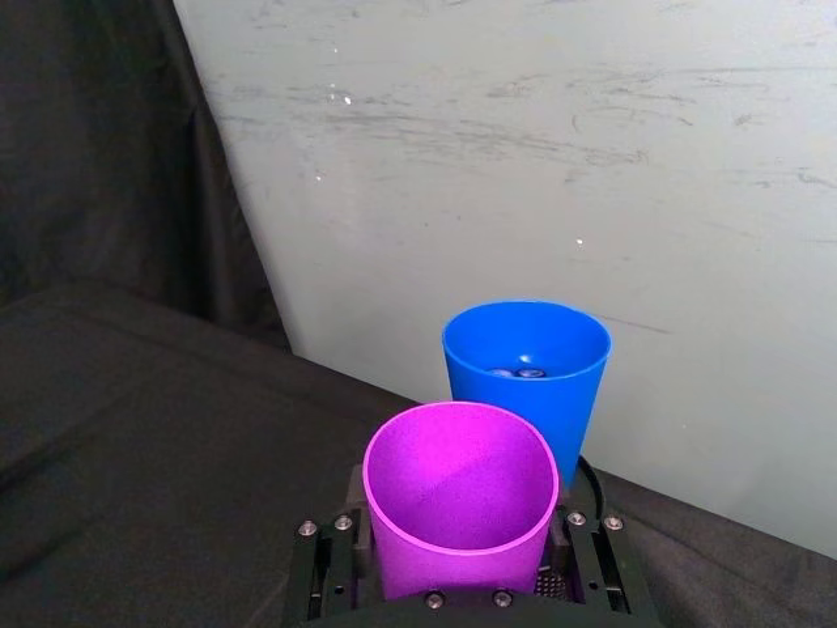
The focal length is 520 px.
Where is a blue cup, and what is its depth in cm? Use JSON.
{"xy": [504, 340], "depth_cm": 24.6}
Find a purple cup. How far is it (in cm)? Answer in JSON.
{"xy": [461, 476], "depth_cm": 14.9}
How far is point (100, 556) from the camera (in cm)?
33.7
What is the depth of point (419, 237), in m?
0.715
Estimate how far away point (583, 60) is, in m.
0.483
